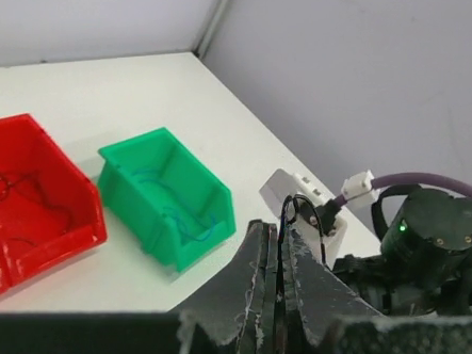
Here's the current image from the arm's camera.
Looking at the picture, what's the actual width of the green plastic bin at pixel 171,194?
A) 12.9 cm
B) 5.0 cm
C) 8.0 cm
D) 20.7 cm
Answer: A)
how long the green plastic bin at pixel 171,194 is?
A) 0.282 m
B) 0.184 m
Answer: B)
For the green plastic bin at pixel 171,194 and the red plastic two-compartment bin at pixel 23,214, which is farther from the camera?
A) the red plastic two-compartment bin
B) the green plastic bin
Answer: B)
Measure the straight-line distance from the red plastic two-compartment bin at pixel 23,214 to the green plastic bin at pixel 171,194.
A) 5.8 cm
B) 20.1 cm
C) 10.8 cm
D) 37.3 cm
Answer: B)
